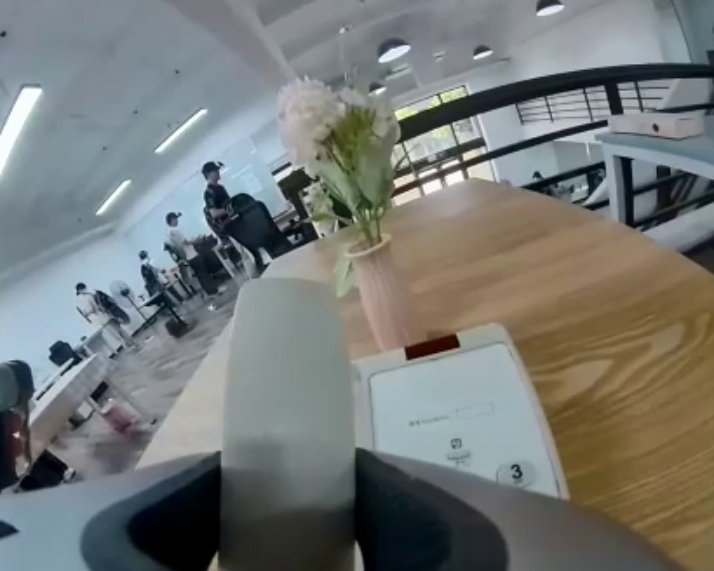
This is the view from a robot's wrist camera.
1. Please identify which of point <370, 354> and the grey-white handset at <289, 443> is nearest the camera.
That's the grey-white handset at <289, 443>.
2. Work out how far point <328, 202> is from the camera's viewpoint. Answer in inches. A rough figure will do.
I'd estimate 12 in.
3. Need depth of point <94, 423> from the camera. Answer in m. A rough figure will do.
1.85 m from the camera.
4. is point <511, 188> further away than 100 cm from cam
No.
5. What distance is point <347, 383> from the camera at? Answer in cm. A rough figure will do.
The camera is 10 cm from point <347, 383>.
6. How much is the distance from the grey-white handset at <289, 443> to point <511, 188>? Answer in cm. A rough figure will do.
~78 cm
